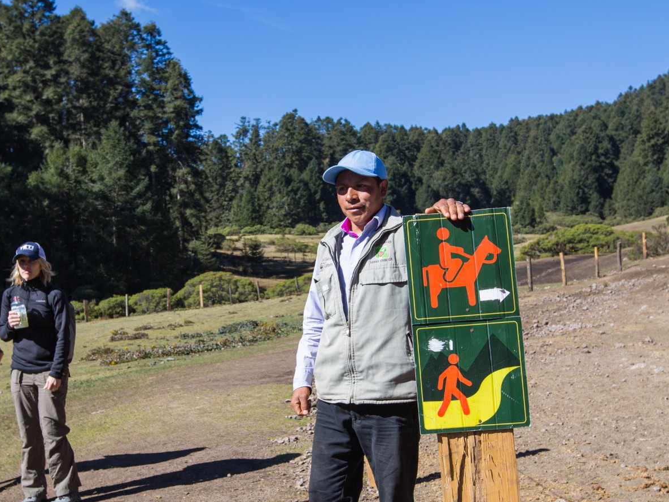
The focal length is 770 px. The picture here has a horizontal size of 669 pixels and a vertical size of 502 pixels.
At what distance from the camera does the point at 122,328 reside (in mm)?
27347

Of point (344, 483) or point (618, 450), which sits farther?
point (618, 450)

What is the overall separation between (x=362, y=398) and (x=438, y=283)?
768 millimetres

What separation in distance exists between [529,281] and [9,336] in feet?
87.0

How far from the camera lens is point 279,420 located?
29.7 feet

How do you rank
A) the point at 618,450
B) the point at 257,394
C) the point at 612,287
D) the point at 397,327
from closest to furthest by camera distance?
1. the point at 397,327
2. the point at 618,450
3. the point at 257,394
4. the point at 612,287

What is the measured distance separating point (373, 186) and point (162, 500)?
3.71m

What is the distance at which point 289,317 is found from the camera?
1074 inches

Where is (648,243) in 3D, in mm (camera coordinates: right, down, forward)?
(16223, -349, 40880)

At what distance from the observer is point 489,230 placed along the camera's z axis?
9.46 ft

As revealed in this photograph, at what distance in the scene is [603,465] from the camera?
237 inches

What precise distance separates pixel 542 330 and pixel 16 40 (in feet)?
174

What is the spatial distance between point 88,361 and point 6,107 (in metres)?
46.5

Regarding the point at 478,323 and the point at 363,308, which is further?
the point at 363,308

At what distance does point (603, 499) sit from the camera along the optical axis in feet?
17.2

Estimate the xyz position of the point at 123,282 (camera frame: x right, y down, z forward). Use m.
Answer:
(-13.57, 2.00, 48.67)

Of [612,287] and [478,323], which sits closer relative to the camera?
[478,323]

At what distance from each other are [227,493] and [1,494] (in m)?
2.13

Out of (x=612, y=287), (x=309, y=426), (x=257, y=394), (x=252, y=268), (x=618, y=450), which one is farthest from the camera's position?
(x=252, y=268)

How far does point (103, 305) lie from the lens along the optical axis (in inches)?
1485

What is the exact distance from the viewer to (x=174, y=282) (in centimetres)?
5222

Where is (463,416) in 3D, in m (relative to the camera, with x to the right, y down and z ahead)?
(0.47, 0.60, 2.79)

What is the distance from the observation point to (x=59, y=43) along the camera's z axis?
5912 centimetres
